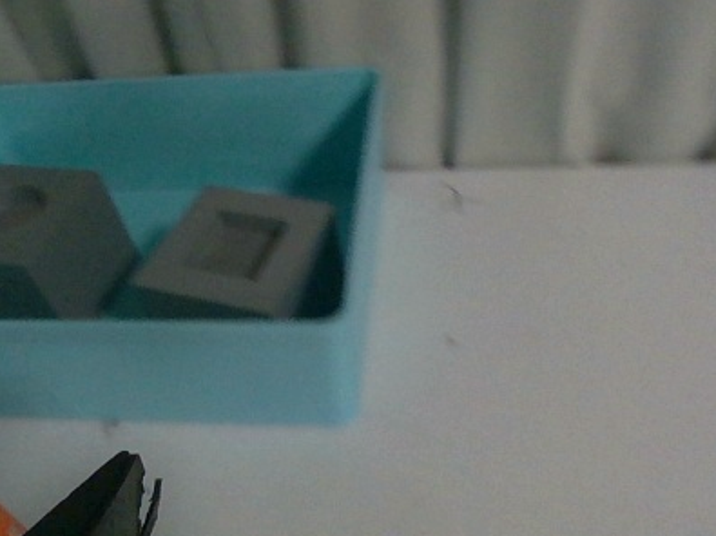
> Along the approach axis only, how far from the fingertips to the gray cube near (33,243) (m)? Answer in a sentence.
Along the tool axis, the gray cube near (33,243) sits beyond the tool tip by 0.314 m.
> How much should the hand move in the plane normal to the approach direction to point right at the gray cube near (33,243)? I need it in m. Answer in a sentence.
It's 0.198 m to the left and 0.119 m down in the gripper's frame.
